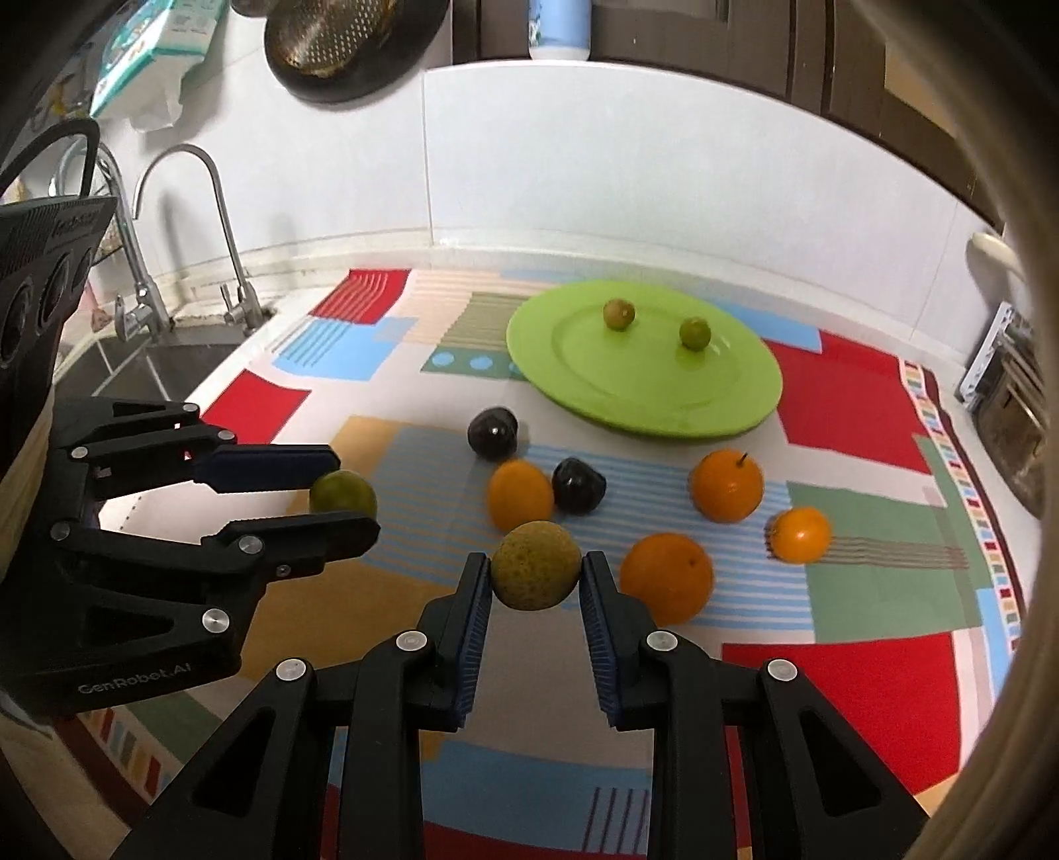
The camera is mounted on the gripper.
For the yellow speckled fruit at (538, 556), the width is 24 mm.
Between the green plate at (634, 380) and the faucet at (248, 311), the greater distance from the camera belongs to the faucet.
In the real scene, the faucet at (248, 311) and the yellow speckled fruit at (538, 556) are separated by 479 mm, point to point.
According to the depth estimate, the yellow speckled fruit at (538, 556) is 105 mm from the camera.
